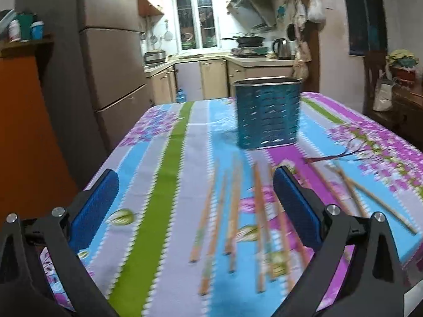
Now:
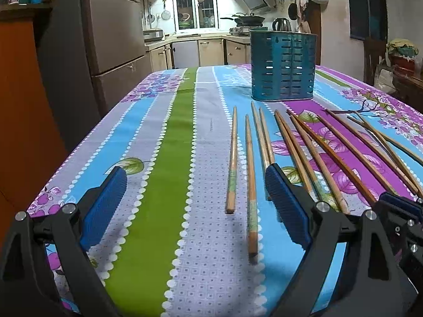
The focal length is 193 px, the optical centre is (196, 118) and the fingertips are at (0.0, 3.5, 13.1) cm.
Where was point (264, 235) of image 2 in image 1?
[215, 281]
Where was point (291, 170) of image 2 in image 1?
[252, 228]
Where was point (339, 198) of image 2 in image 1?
[287, 258]
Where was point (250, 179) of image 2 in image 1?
[214, 236]
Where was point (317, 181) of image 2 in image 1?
[270, 241]
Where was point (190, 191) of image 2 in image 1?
[166, 242]
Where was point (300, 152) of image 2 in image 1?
[263, 211]
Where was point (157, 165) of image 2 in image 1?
[145, 218]
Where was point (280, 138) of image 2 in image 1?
[251, 194]
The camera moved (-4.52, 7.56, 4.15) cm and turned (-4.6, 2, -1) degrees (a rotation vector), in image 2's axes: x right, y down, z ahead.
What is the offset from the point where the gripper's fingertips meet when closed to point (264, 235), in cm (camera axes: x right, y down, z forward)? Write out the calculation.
Match in image 1: (215, 281)
Lens distortion: too large to triangulate
Estimated depth ≈ 13.5 cm
Right of the camera ≈ 5.9 cm
Down from the camera ≈ 10.0 cm
Offset = (right, down, depth) - fingertips = (5.9, 10.0, 13.5) - (0.0, 3.5, 13.1) = (5.9, 6.5, 0.4) cm
If I closed now, would that point be between the fingertips? no
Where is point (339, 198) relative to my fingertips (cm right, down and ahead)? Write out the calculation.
Match in image 1: (287, 258)
Lens distortion: too large to triangulate
Estimated depth ≈ 13.9 cm
Right of the camera ≈ 14.3 cm
Down from the camera ≈ 8.0 cm
Offset = (right, down, depth) - fingertips = (14.3, 8.0, 13.9) - (0.0, 3.5, 13.1) = (14.3, 4.5, 0.8) cm
If I closed now, would that point be between the fingertips? no
